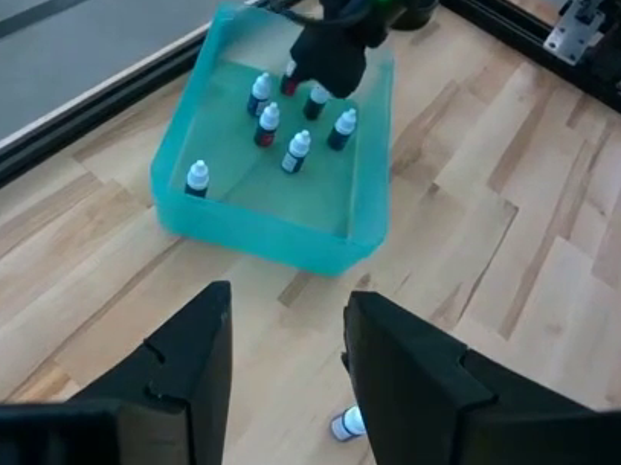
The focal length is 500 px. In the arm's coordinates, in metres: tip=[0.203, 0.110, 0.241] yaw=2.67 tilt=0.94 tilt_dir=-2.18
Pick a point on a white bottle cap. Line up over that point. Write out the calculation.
White bottle cap: at (345, 124)
Spot straight below the gripper: (195, 457)
Offset right in the picture ≈ 0.110 m
Offset up in the picture ≈ 0.264 m
Picture right, in the arm's axes = (cos(yaw), sin(yaw)) = (cos(2.67), sin(2.67)) = (-0.891, 0.454)
Picture up, in the arm's axes = (-sin(yaw), cos(yaw)) = (-0.454, -0.891)
Move = offset right × picture right + offset up × picture up = 0.110 × (-0.891, 0.454) + 0.264 × (-0.454, -0.891) = (-0.218, -0.185) m
Target = tip + move = (0.203, 0.110) + (-0.218, -0.185) = (-0.015, -0.075) m
Distance to move = √((-0.218)² + (-0.185)²) = 0.286 m
Lined up to begin with (within 0.02 m)? 0.286 ≥ 0.02, so no
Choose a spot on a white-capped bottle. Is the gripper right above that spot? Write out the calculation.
White-capped bottle: at (298, 151)
Spot straight below the gripper: (195, 457)
Offset right in the picture ≈ 0.067 m
Offset up in the picture ≈ 0.228 m
Picture right, in the arm's axes = (cos(yaw), sin(yaw)) = (cos(2.67), sin(2.67)) = (-0.891, 0.454)
Picture up, in the arm's axes = (-sin(yaw), cos(yaw)) = (-0.454, -0.891)
Move = offset right × picture right + offset up × picture up = 0.067 × (-0.891, 0.454) + 0.228 × (-0.454, -0.891) = (-0.163, -0.173) m
Target = tip + move = (0.203, 0.110) + (-0.163, -0.173) = (0.040, -0.063) m
Distance to move = √((-0.163)² + (-0.173)²) = 0.238 m
Lined up (within 0.02 m)? 0.238 ≥ 0.02, so no
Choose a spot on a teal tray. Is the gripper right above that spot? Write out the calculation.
Teal tray: at (301, 227)
Spot straight below the gripper: (195, 457)
Offset right in the picture ≈ 0.059 m
Offset up in the picture ≈ 0.141 m
Picture right, in the arm's axes = (cos(yaw), sin(yaw)) = (cos(2.67), sin(2.67)) = (-0.891, 0.454)
Picture up, in the arm's axes = (-sin(yaw), cos(yaw)) = (-0.454, -0.891)
Move = offset right × picture right + offset up × picture up = 0.059 × (-0.891, 0.454) + 0.141 × (-0.454, -0.891) = (-0.117, -0.099) m
Target = tip + move = (0.203, 0.110) + (-0.117, -0.099) = (0.086, 0.011) m
Distance to move = √((-0.117)² + (-0.099)²) = 0.153 m
Lined up (within 0.02 m)? 0.153 ≥ 0.02, so no
